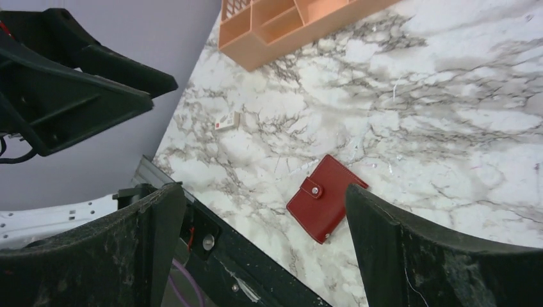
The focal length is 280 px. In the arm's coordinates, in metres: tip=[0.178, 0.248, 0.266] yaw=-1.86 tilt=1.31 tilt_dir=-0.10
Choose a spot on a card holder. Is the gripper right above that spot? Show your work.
Card holder: at (316, 206)
Where the gripper would land: (392, 230)
Gap right in the picture ≈ -0.094 m
Gap up in the picture ≈ 0.040 m
Picture right, in the arm's axes = (cos(yaw), sin(yaw)) = (cos(-1.86), sin(-1.86)) = (-0.285, -0.958)
Picture up, in the arm's axes = (-sin(yaw), cos(yaw)) = (0.958, -0.285)
Move = gap right × picture right + gap up × picture up = -0.094 × (-0.285, -0.958) + 0.040 × (0.958, -0.285) = (0.065, 0.079) m
Target = tip + move = (0.178, 0.248) + (0.065, 0.079) = (0.243, 0.327) m
Length of the move = √(0.065² + 0.079²) = 0.102 m
Lined up (within 0.02 m)? 0.102 ≥ 0.02, so no
